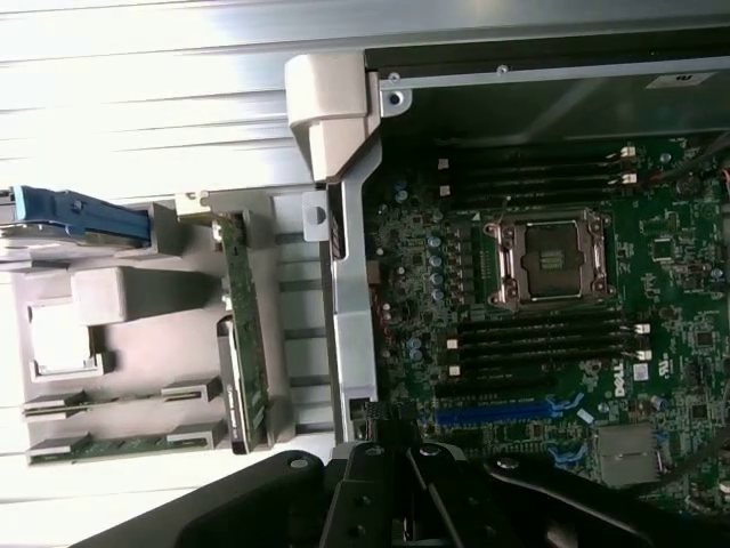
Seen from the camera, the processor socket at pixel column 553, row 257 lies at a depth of 35.4cm.
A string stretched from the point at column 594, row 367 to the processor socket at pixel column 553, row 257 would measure 9.4cm.
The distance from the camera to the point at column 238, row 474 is 9.4cm.
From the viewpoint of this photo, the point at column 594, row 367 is 35.7cm away.
